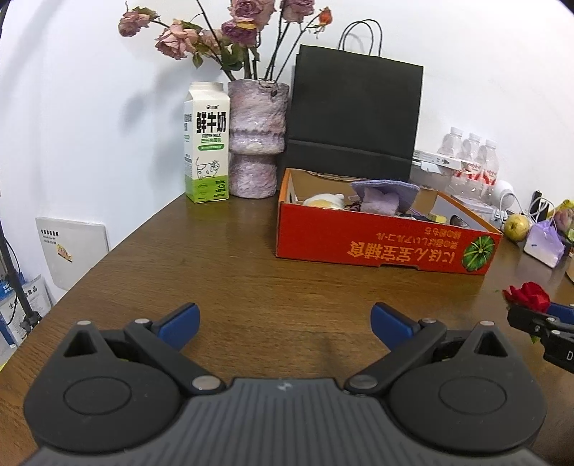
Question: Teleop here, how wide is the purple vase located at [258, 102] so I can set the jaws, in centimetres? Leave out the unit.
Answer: 10.7

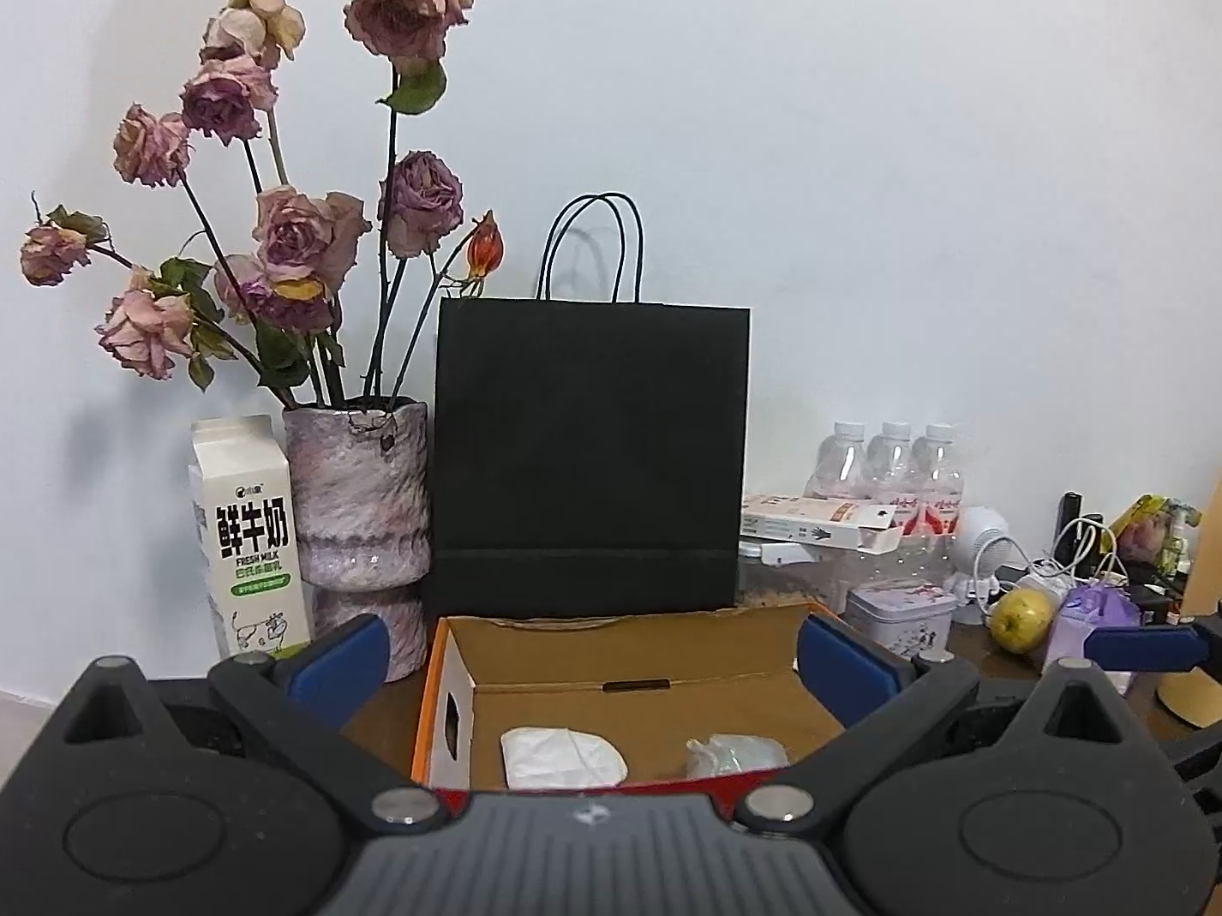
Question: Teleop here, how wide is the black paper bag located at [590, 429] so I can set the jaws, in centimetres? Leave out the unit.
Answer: 25.1

